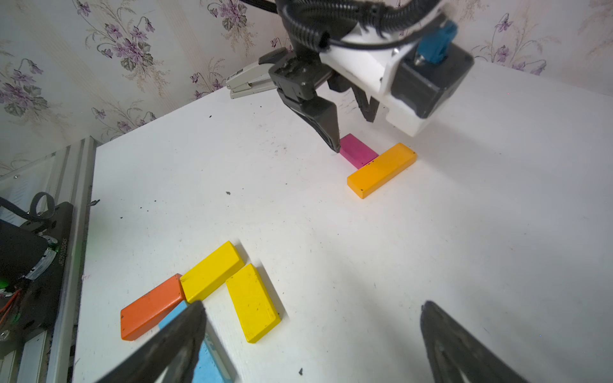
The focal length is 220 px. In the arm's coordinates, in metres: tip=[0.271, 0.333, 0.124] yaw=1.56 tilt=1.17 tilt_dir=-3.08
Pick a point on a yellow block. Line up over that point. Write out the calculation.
Yellow block: pixel (258, 315)
Spot straight below the gripper: (331, 347)
Gap right in the picture ≈ -0.063 m
Gap up in the picture ≈ 0.021 m
Picture right, in the arm's axes = (cos(yaw), sin(yaw)) = (cos(1.56), sin(1.56)) = (0.011, 1.000)
Picture up, in the arm's axes = (-sin(yaw), cos(yaw)) = (-1.000, 0.011)
Move = gap right × picture right + gap up × picture up = -0.063 × (0.011, 1.000) + 0.021 × (-1.000, 0.011) = (-0.022, -0.063) m
Goal = tip + move = (0.271, 0.333) + (-0.022, -0.063) = (0.249, 0.270) m
Length of the move = √((-0.022)² + (-0.063)²) = 0.067 m
Lined up before the move (within 0.02 m)? 0.067 ≥ 0.02, so no
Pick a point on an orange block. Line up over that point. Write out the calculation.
Orange block: pixel (147, 310)
Spot straight below the gripper: (331, 347)
Gap right in the picture ≈ -0.181 m
Gap up in the picture ≈ 0.029 m
Picture right, in the arm's axes = (cos(yaw), sin(yaw)) = (cos(1.56), sin(1.56)) = (0.011, 1.000)
Picture up, in the arm's axes = (-sin(yaw), cos(yaw)) = (-1.000, 0.011)
Move = gap right × picture right + gap up × picture up = -0.181 × (0.011, 1.000) + 0.029 × (-1.000, 0.011) = (-0.031, -0.181) m
Goal = tip + move = (0.271, 0.333) + (-0.031, -0.181) = (0.240, 0.152) m
Length of the move = √((-0.031)² + (-0.181)²) = 0.184 m
Lined up before the move (within 0.02 m)? 0.184 ≥ 0.02, so no
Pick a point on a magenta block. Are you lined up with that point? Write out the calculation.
Magenta block: pixel (356, 152)
Spot straight below the gripper: (331, 347)
Gap right in the picture ≈ 0.049 m
Gap up in the picture ≈ 0.208 m
Picture right, in the arm's axes = (cos(yaw), sin(yaw)) = (cos(1.56), sin(1.56)) = (0.011, 1.000)
Picture up, in the arm's axes = (-sin(yaw), cos(yaw)) = (-1.000, 0.011)
Move = gap right × picture right + gap up × picture up = 0.049 × (0.011, 1.000) + 0.208 × (-1.000, 0.011) = (-0.207, 0.051) m
Goal = tip + move = (0.271, 0.333) + (-0.207, 0.051) = (0.064, 0.384) m
Length of the move = √((-0.207)² + 0.051²) = 0.213 m
Lined up (within 0.02 m)? 0.213 ≥ 0.02, so no
